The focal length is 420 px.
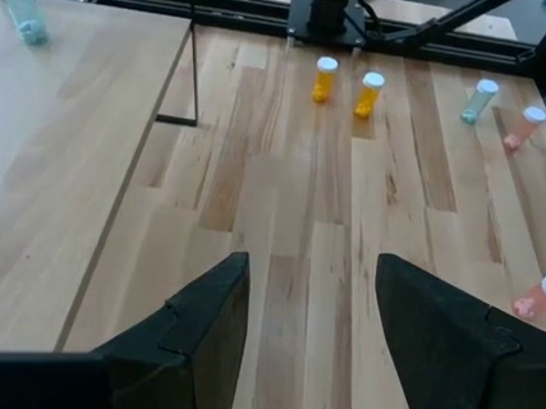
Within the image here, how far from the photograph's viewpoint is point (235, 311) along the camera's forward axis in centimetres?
8.3

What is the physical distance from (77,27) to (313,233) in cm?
31.7

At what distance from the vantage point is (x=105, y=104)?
345mm

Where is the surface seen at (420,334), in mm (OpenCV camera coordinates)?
(29, 26, 81)

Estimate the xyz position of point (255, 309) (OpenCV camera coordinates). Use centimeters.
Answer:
(-1.7, 10.4, 41.2)

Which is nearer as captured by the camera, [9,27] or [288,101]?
[9,27]

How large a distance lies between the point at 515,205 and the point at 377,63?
0.996 feet

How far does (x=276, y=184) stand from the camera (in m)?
0.502

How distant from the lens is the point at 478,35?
0.694 metres

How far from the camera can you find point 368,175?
0.524 meters

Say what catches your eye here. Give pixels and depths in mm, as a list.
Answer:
- table (293, 211): 482 mm

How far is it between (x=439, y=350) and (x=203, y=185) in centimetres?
43.3

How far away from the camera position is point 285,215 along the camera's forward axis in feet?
1.566

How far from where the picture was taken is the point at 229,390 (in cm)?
8.4

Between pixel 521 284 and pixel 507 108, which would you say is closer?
pixel 521 284

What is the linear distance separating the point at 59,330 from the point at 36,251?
0.058 m

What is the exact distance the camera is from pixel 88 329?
385 mm

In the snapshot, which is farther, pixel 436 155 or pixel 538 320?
pixel 436 155
